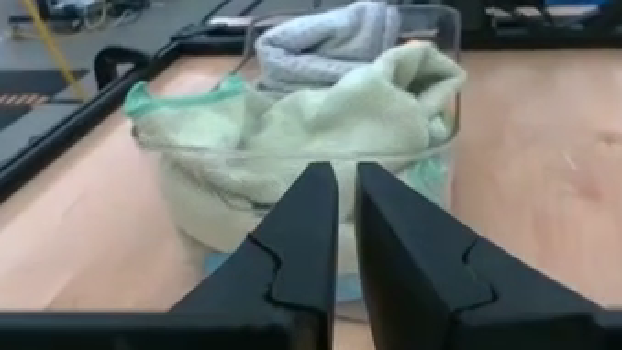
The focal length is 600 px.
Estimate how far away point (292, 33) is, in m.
0.414
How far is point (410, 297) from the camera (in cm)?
7.2
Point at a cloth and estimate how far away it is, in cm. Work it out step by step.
Pixel: (333, 41)
Edge pixels: (260, 65), (398, 29)
Size in the image = sqrt((398 - 260)^2 + (65 - 29)^2) = 143 px
Physical size ≈ 9.7 cm
Distance = focal length * physical size / size in the image = 600 * 9.7 / 143 = 40.7 cm
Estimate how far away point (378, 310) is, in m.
0.087
